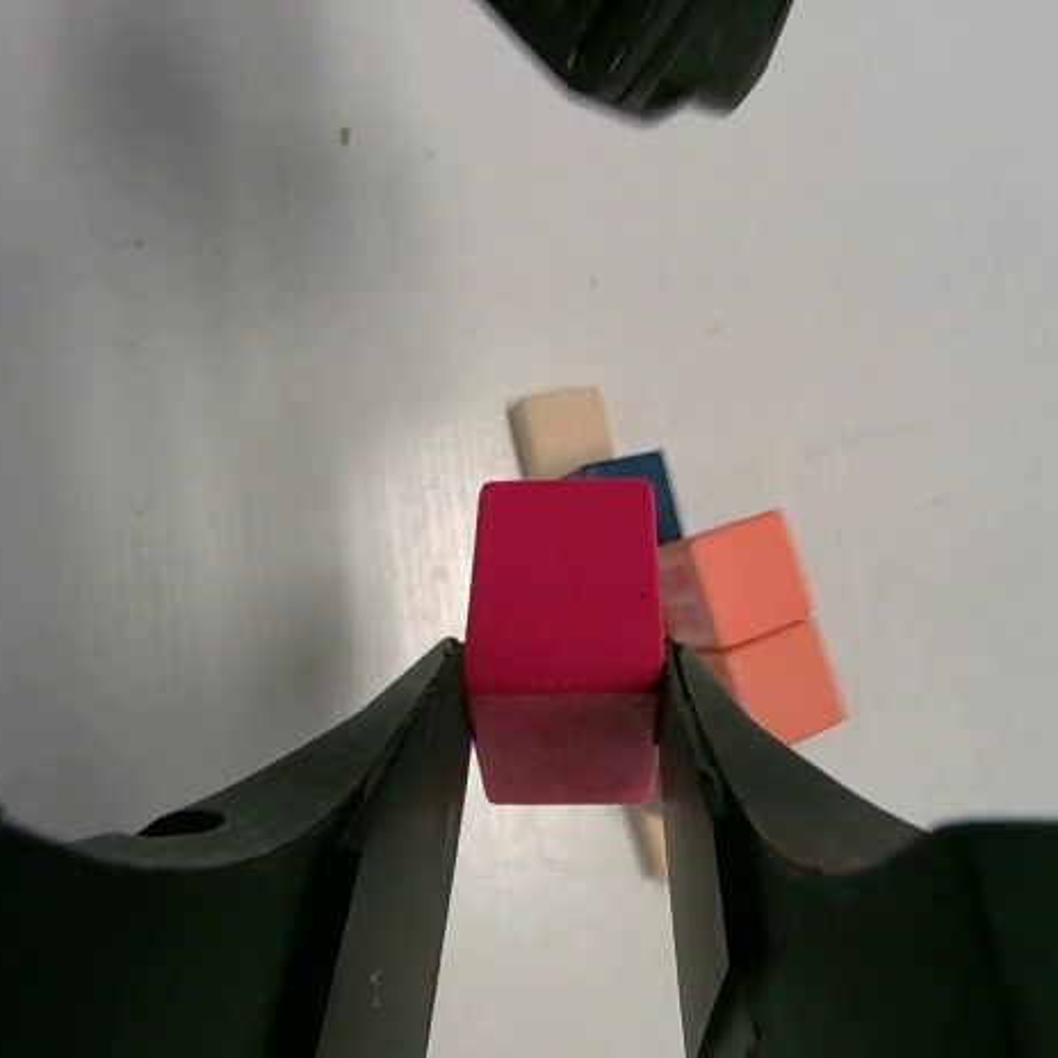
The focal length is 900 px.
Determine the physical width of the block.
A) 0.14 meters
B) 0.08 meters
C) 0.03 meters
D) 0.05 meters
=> C) 0.03 meters
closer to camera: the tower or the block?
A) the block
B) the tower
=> A) the block
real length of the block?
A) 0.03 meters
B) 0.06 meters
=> B) 0.06 meters
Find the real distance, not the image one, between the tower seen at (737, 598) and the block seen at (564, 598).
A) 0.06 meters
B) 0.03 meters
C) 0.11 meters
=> C) 0.11 meters
